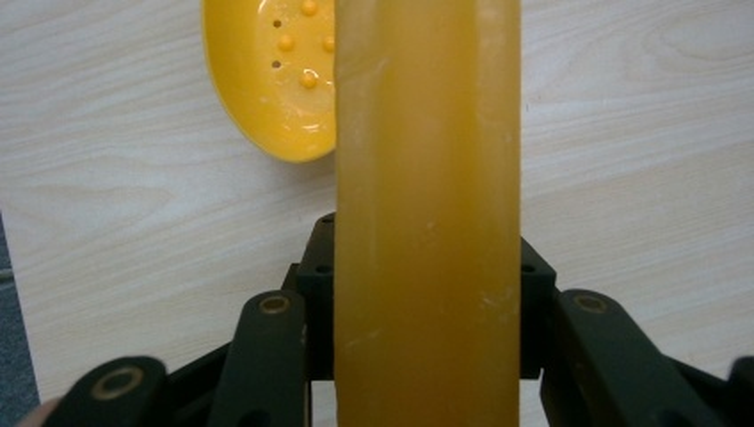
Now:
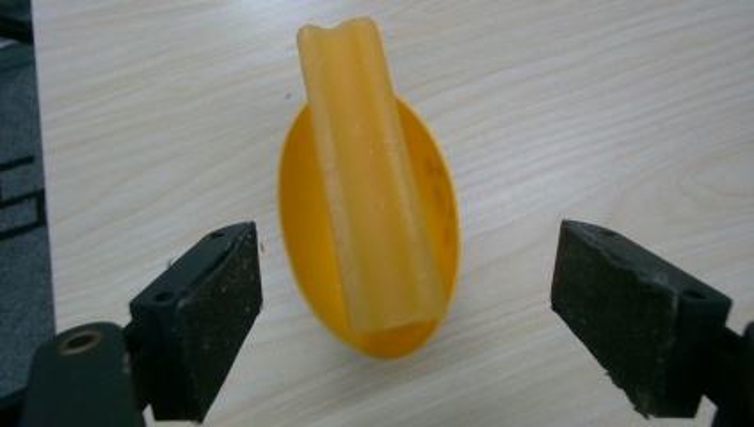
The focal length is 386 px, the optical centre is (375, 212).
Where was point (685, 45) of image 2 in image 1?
out of view
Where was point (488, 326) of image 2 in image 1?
hidden
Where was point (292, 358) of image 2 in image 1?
[227, 179]
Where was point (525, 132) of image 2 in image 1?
out of view
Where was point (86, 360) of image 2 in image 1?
on the gripper
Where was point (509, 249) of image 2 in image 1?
hidden
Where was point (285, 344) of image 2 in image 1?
[220, 165]
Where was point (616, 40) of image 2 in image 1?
out of view
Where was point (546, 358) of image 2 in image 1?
hidden
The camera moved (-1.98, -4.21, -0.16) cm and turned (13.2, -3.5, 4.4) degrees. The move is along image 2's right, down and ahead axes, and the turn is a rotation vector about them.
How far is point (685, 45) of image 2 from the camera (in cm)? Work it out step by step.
Same point in image 1: out of view, so can't triangulate
Depth by eye ~ 26.0 cm
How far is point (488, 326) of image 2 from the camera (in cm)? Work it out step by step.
Same point in image 1: hidden, so can't triangulate
Depth by eye ~ 20.6 cm
